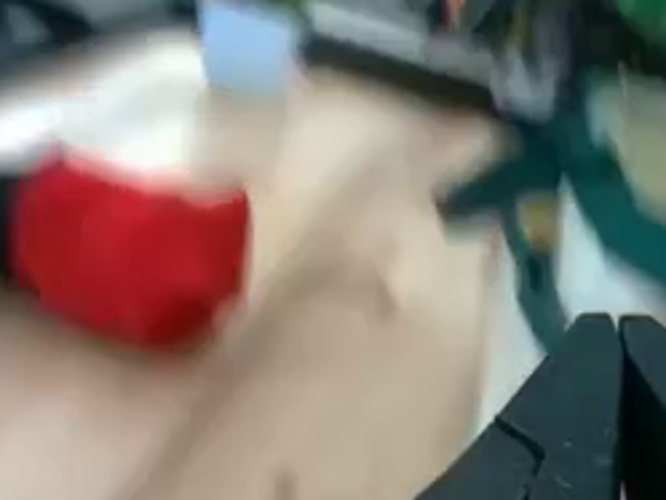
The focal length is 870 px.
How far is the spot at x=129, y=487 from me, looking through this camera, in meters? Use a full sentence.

The spot at x=129, y=487 lies at roughly 0.26m from the camera.

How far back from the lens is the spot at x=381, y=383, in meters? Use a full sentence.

The spot at x=381, y=383 has a depth from the camera of 0.31m.

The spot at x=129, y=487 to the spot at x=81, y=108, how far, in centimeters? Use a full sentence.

Going straight from the spot at x=129, y=487 to the spot at x=81, y=108 covers 22cm.

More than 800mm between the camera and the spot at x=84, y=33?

Nope

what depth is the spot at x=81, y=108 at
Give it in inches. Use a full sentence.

The camera sees the spot at x=81, y=108 at a depth of 17in.

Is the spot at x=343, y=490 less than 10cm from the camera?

Nope

